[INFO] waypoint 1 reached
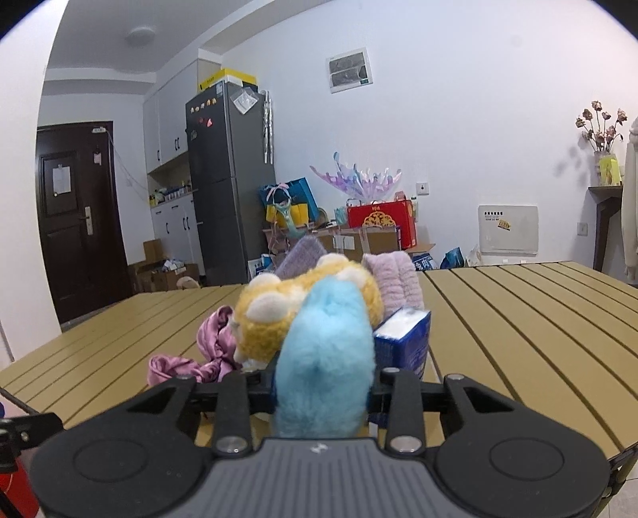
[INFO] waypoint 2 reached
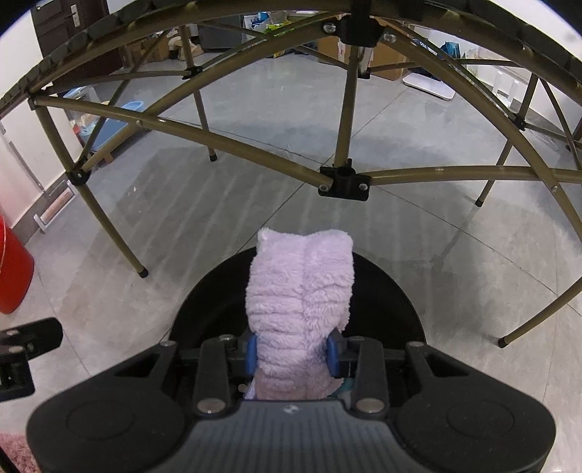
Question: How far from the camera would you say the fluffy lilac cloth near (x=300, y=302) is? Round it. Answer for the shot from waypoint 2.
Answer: 0.1 meters

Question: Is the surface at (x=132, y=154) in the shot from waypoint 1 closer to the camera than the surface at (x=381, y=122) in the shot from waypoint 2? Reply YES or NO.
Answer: NO

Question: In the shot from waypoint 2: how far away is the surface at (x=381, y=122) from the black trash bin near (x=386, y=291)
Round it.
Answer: 0.9 meters

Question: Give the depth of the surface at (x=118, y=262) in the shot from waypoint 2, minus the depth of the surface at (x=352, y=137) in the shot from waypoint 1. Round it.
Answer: -1.5 meters

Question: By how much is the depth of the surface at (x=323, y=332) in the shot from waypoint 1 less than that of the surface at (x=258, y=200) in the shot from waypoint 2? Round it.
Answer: 0.6 meters

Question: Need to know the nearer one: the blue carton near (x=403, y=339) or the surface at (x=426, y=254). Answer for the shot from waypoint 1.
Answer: the blue carton near (x=403, y=339)

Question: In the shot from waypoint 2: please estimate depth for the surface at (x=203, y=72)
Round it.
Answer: 0.2 meters

